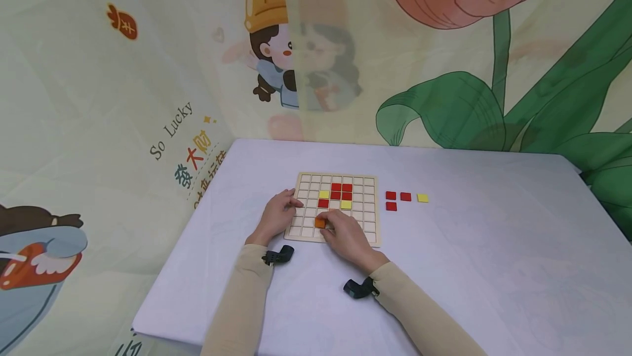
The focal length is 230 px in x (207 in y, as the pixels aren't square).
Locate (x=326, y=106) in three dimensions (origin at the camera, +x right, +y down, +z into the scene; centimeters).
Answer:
(2.4, -21.2, 61.3)

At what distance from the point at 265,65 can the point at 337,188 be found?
38.3cm

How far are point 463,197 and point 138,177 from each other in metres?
0.735

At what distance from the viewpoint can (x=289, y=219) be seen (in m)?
0.531

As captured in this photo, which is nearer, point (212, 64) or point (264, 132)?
point (212, 64)

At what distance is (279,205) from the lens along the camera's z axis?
0.540 metres

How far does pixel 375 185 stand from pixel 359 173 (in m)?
0.057

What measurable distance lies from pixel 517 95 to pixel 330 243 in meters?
0.567

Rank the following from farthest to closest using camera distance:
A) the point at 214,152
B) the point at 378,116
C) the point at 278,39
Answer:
1. the point at 214,152
2. the point at 378,116
3. the point at 278,39

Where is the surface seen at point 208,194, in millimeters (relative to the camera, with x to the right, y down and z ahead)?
(-300, 51, 643)

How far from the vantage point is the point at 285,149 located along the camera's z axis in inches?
29.62

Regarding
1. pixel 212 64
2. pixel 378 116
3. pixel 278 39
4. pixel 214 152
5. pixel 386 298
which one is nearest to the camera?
pixel 386 298

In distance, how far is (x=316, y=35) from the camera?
46.9 cm

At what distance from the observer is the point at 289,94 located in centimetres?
61.2

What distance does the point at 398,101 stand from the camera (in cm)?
59.4

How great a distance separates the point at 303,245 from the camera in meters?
0.531

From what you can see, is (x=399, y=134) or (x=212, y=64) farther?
(x=399, y=134)

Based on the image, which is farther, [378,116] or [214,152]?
[214,152]

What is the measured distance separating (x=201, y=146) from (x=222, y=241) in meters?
0.315

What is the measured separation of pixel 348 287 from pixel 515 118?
0.607 metres

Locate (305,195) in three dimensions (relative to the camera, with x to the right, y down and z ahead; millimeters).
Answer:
(-32, 49, 618)

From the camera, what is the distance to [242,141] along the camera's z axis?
2.580 feet

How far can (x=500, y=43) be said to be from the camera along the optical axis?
44.6 cm
